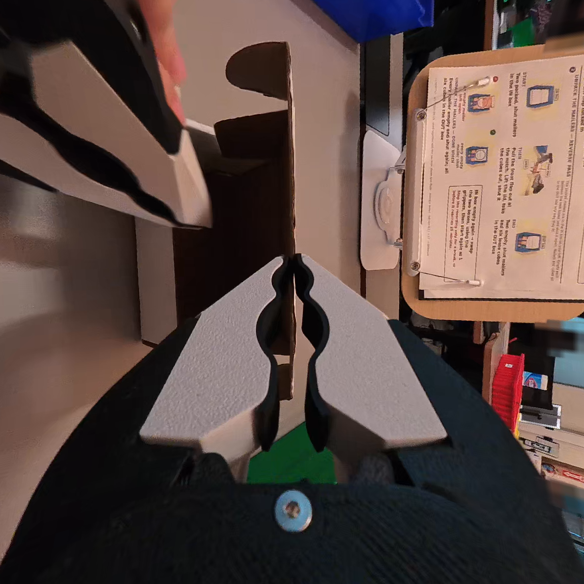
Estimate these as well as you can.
In the comparison between point 196,242 and point 487,272, the closer to the camera is point 196,242.
The distance between the lens and point 474,207 is 417 mm.
The estimated depth of point 344,143 from the camera is 463 mm.
The distance between the lens and point 231,177 is 253 mm.
In the real scene, point 160,1 and point 474,207 are separated by 424 mm, point to point.
A string stretched from point 196,242 to point 231,177 would measure 63 mm.
Measured from the camera, point 160,1 is 98 mm away.
